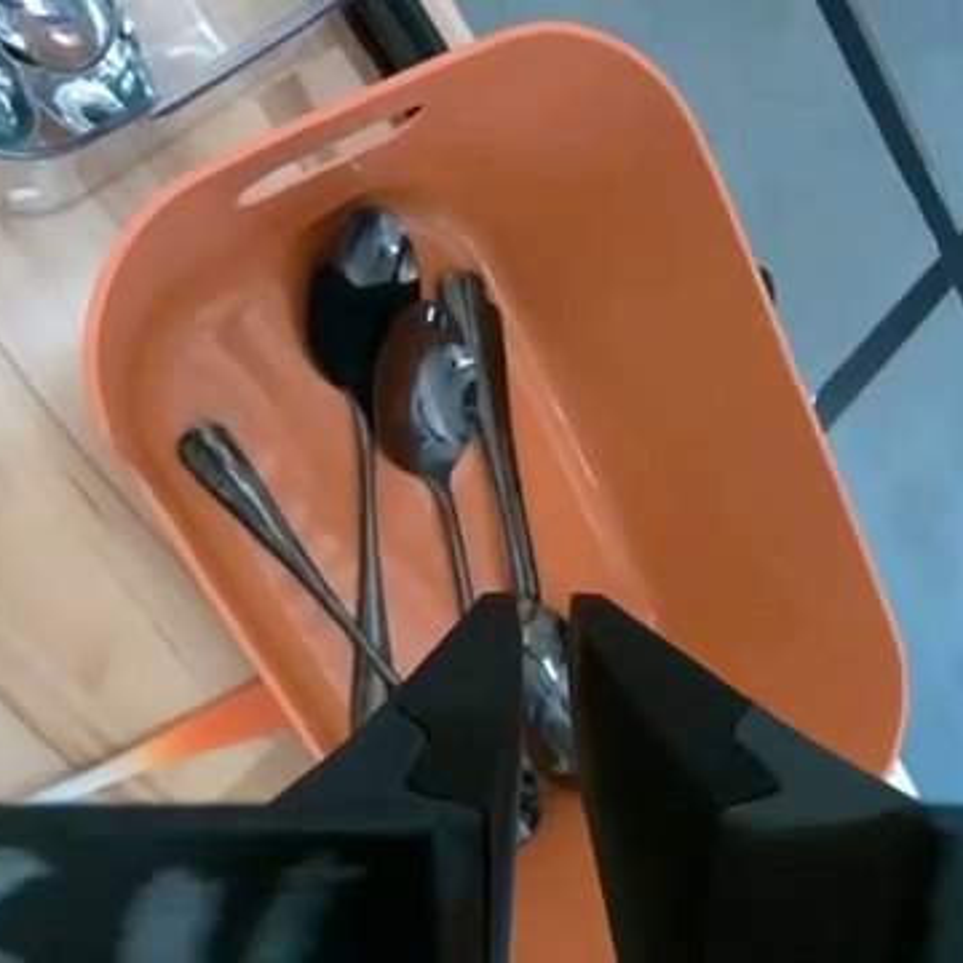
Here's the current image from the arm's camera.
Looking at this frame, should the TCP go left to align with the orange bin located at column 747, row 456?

No.

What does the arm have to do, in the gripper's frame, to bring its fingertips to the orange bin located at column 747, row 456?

Right 9.0 cm, down 4.3 cm, forward 19.6 cm.

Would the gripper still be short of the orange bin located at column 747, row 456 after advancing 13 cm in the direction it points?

Yes.

